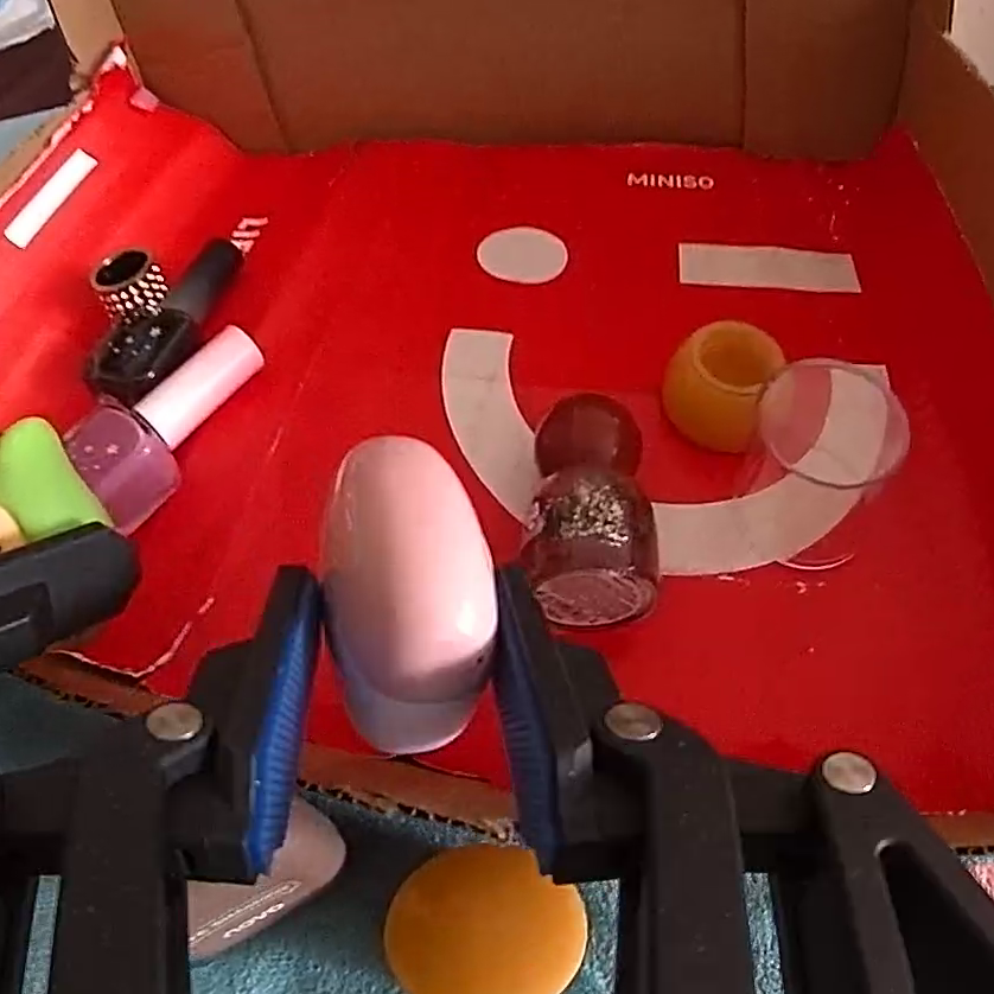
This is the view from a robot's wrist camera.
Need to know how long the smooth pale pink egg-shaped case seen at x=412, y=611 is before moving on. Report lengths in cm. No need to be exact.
5 centimetres.
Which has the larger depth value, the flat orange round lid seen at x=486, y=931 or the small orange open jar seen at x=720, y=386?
The small orange open jar.
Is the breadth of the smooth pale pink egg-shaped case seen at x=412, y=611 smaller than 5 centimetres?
Yes.
